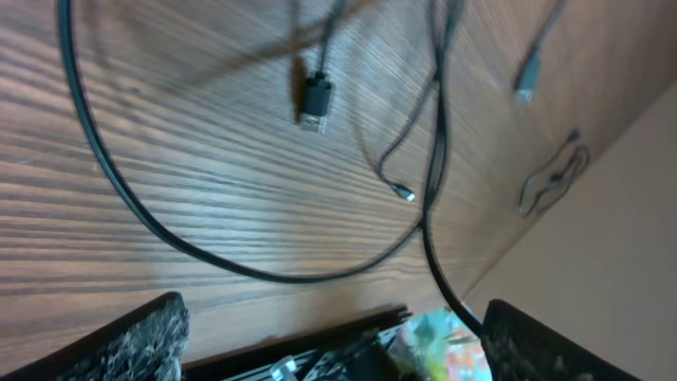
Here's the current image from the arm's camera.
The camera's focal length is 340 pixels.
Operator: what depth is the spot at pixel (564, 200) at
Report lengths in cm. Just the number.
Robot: 78.3
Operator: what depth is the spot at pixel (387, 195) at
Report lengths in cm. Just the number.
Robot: 29.7
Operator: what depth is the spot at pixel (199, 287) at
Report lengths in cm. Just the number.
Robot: 22.7
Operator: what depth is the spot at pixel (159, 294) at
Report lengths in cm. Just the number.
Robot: 20.8
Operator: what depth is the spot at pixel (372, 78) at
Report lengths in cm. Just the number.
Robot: 19.7
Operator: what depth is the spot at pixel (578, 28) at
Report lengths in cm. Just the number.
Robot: 30.4
